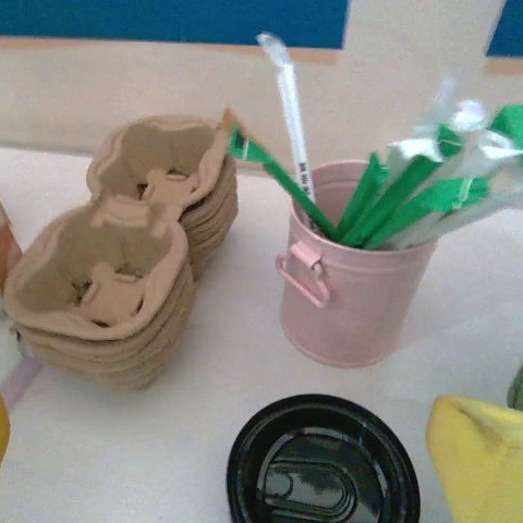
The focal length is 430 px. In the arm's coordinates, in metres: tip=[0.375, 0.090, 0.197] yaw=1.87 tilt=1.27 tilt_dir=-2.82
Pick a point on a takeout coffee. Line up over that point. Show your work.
Takeout coffee: at (324, 470)
Spot straight below the gripper: below the image
Offset right in the image ≈ 0.050 m
Offset up in the image ≈ 0.045 m
Image right, in the arm's axes = (cos(yaw), sin(yaw)) = (cos(1.87), sin(1.87)) = (-0.295, 0.956)
Image up, in the arm's axes = (-sin(yaw), cos(yaw)) = (-0.956, -0.295)
Move = offset right * image right + offset up * image up = 0.050 * (-0.295, 0.956) + 0.045 * (-0.956, -0.295) = (-0.058, 0.035) m
Goal = tip + move = (0.375, 0.090) + (-0.058, 0.035) = (0.317, 0.125) m
Distance to move = sqrt((-0.058)^2 + 0.035^2) = 0.068 m
Lined up before moving (within 0.02 m)? 0.068 >= 0.02, so no
